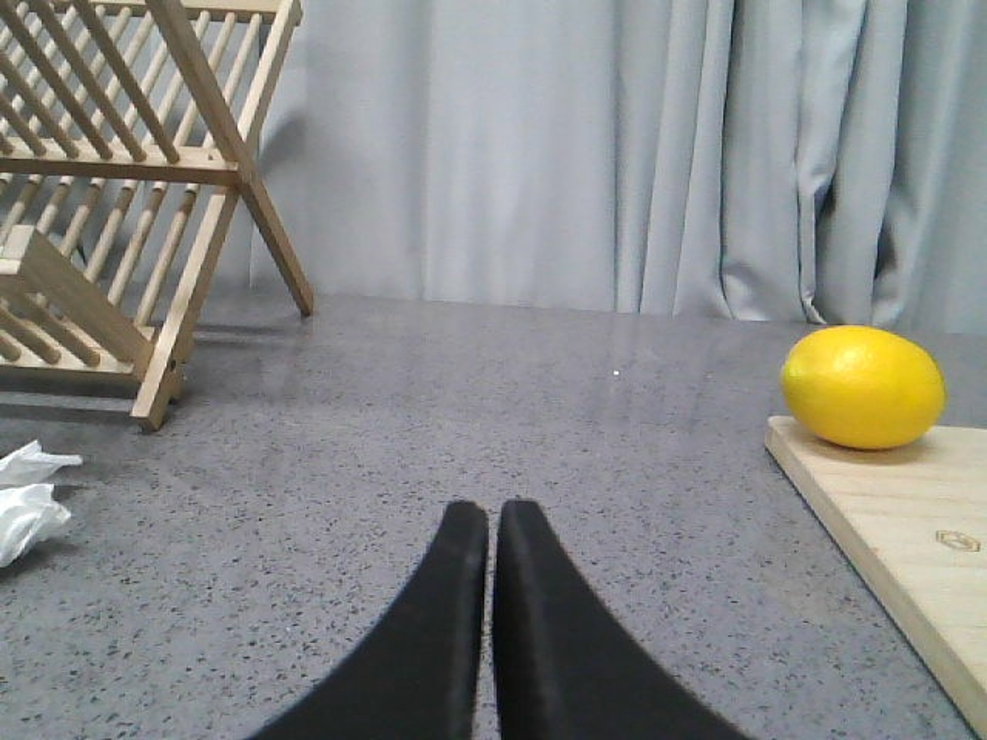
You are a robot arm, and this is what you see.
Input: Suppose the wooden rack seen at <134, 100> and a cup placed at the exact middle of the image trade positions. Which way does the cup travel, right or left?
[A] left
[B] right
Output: [A]
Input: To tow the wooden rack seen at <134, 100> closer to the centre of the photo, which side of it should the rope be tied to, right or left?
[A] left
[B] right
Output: [B]
